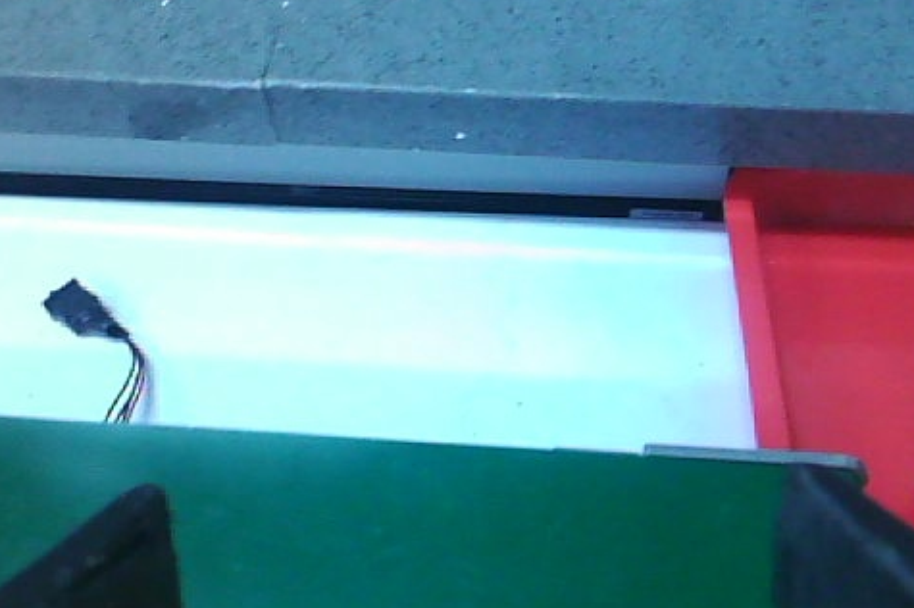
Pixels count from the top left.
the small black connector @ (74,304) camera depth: 457 mm
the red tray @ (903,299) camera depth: 452 mm
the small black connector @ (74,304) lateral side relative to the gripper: Left
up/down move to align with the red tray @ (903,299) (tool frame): Down: 92 mm
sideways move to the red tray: Right: 206 mm
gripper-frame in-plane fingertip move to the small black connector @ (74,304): Left: 191 mm and down: 97 mm
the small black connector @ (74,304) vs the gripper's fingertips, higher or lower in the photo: Higher
